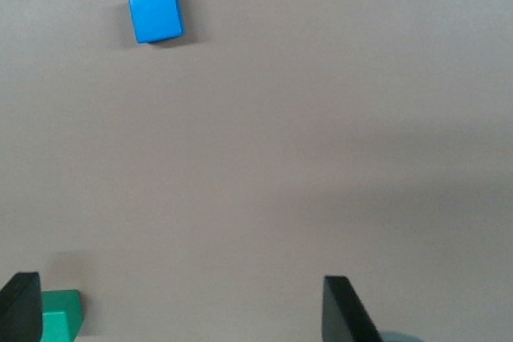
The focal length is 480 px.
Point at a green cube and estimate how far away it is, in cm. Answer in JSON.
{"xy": [60, 320], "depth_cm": 56.7}
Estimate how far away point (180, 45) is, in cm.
55.5
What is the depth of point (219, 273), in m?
0.603
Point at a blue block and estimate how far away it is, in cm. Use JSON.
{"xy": [155, 16], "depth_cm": 50.4}
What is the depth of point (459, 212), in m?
0.585
